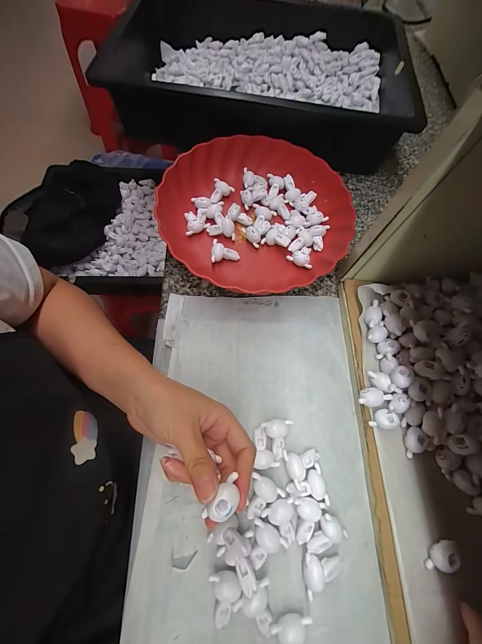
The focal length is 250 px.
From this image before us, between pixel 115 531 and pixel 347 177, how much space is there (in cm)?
56.5

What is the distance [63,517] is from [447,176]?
379mm

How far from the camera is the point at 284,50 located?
1.464 ft

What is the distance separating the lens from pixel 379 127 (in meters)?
0.337

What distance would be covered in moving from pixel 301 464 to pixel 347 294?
19.6 cm

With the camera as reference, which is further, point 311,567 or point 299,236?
point 299,236

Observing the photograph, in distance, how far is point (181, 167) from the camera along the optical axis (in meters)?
0.336

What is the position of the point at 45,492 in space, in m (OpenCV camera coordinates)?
(-0.146, 0.127, 0.197)

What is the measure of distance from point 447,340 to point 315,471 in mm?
187

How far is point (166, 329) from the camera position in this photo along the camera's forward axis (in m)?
0.282

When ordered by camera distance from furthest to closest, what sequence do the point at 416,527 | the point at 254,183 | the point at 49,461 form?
the point at 254,183, the point at 416,527, the point at 49,461

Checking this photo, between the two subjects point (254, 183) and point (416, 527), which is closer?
point (416, 527)

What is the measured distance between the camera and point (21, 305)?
234 millimetres

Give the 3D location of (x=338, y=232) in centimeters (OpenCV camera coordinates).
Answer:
(12.9, -11.9, 32.9)

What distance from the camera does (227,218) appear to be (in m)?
0.333

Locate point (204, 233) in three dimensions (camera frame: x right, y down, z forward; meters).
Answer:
(-0.049, -0.121, 0.343)

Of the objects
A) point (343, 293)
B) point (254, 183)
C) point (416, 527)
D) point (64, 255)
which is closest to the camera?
point (416, 527)

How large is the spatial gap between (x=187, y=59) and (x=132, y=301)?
0.498 meters

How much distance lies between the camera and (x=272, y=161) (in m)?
0.357

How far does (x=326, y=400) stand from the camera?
27.9 cm

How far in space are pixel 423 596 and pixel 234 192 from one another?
0.468m

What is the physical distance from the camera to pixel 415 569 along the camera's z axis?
223mm

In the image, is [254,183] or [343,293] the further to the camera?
[254,183]
